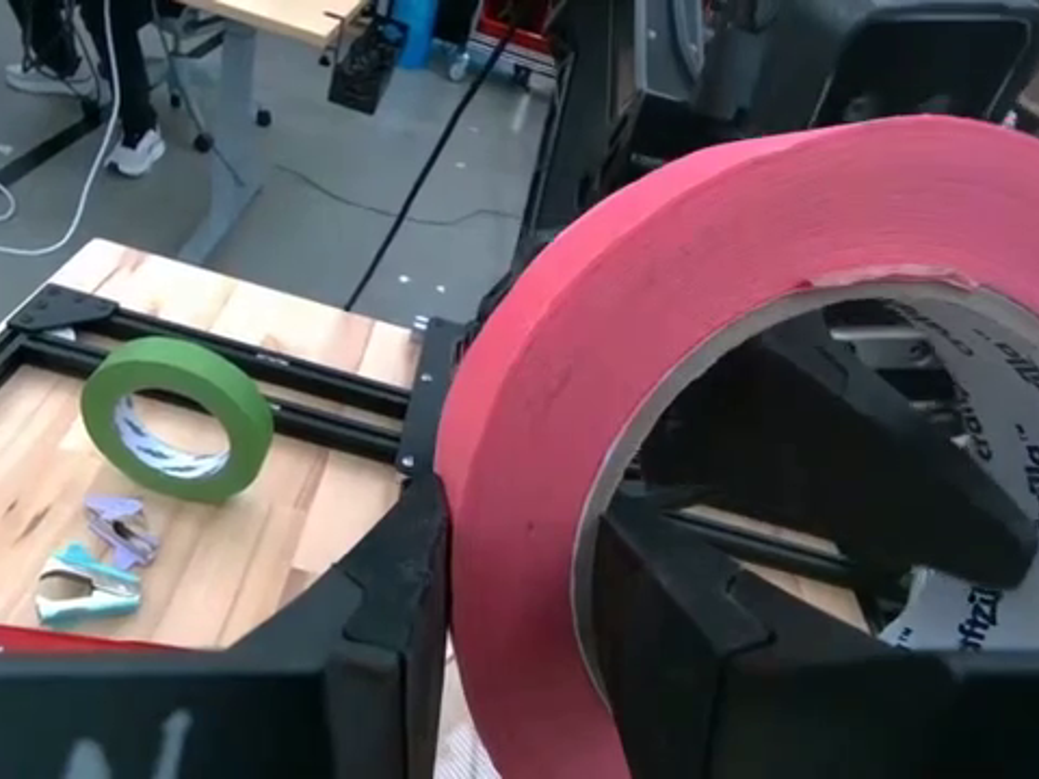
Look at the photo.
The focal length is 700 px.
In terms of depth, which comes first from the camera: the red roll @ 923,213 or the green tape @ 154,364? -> red roll
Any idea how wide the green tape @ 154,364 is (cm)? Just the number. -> 11.9
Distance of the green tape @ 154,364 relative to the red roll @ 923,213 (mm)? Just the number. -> 416
